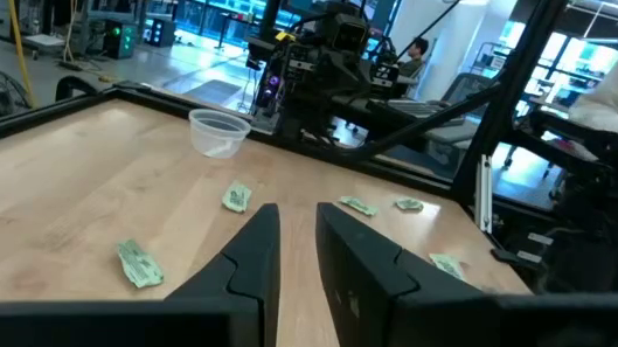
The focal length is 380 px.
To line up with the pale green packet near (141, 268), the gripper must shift left.
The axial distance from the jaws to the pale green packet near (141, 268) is 18.9 cm.
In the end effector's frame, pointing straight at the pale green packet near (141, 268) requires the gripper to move down.
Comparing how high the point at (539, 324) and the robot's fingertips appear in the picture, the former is lower.
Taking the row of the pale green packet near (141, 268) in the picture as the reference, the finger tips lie above it.
